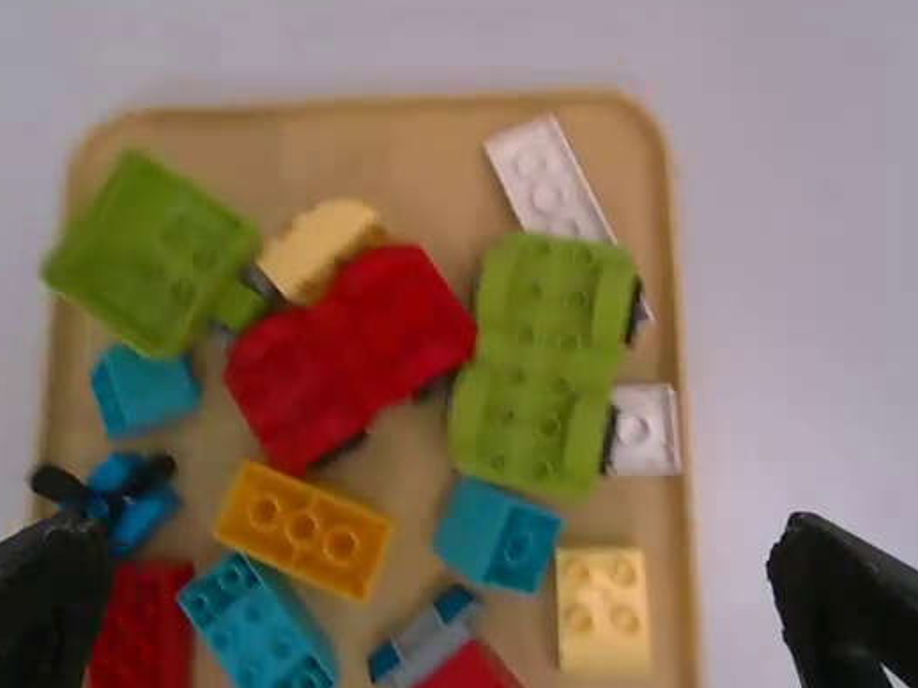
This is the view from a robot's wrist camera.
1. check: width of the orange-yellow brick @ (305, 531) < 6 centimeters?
yes
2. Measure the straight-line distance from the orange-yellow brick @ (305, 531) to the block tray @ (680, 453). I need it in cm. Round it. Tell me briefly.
Estimated: 15 centimeters.
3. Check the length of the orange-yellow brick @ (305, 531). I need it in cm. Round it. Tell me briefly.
Probably 7 centimeters.
